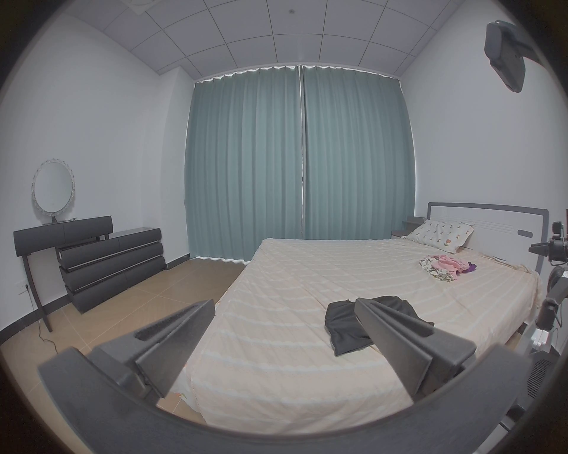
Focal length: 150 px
Checking: how far is the surface at (166, 232) from the surface at (199, 99)? No need to be exact.
Answer:
About 207 cm
Along the viewing direction, how far away is the surface at (197, 185)? No need to be exact.
Answer:
About 195 cm
what depth is the surface at (303, 190) at
No need to be exact.
Answer:
About 185 cm
Between the surface at (287, 283) and the surface at (209, 196), which is nearer the lens?
Answer:
The surface at (287, 283)
Estimate the true distance between the surface at (373, 103) and the surface at (287, 283). No need to be exact.
Answer:
About 255 cm
I'm wondering how far the surface at (303, 190) is from the surface at (197, 185). No need to be exact.
Answer:
About 148 cm
Camera distance of the surface at (373, 103)? No need to be exact.
Answer:
About 160 cm
Find the depth of the surface at (166, 232). No need to be exact.
Answer:
About 166 cm
